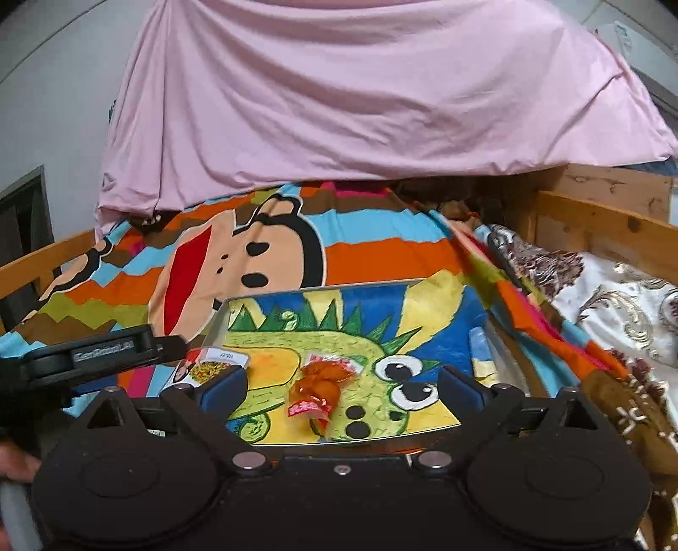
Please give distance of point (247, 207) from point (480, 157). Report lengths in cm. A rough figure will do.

48 cm

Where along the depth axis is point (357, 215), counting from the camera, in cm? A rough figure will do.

58 cm

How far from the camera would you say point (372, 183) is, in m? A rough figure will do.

0.64 m

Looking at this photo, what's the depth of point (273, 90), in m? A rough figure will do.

0.65 m

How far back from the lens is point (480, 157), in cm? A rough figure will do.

56 cm

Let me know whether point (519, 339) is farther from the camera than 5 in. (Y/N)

Y

